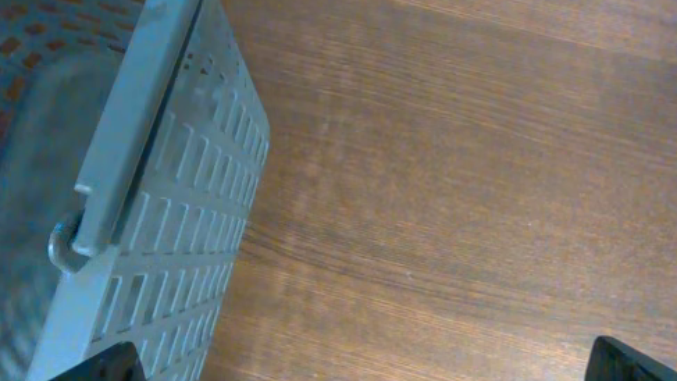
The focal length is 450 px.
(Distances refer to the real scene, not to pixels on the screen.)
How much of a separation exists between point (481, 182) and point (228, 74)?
9.77 inches

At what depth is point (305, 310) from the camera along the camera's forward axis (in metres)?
0.409

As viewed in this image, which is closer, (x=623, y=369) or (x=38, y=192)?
(x=623, y=369)

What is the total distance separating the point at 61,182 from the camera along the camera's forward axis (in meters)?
0.429

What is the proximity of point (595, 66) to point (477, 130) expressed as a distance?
0.130 m

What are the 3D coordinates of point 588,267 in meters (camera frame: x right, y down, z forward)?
(0.225, 0.069, 0.387)

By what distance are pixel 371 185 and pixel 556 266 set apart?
182 millimetres

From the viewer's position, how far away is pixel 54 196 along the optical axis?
42.7 centimetres

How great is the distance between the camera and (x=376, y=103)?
1.422 ft

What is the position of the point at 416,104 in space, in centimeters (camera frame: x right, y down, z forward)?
(7.5, -8.1, 42.9)

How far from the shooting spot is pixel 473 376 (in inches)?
15.09

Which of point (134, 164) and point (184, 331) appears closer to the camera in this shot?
point (134, 164)

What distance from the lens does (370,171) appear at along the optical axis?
1.388 feet

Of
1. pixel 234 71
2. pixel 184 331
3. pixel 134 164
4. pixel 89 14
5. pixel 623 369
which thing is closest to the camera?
pixel 623 369

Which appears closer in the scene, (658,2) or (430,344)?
(430,344)

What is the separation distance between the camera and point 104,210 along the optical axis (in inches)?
5.75

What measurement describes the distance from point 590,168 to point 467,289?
0.159m

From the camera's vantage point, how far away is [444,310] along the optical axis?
39.5cm

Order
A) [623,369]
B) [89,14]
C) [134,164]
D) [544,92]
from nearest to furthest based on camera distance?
[623,369], [134,164], [89,14], [544,92]

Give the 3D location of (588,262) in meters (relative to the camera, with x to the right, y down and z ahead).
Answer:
(0.225, 0.064, 0.388)

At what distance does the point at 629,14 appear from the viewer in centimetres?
42.0

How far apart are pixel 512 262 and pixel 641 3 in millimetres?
283

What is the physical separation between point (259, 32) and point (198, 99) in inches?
9.94
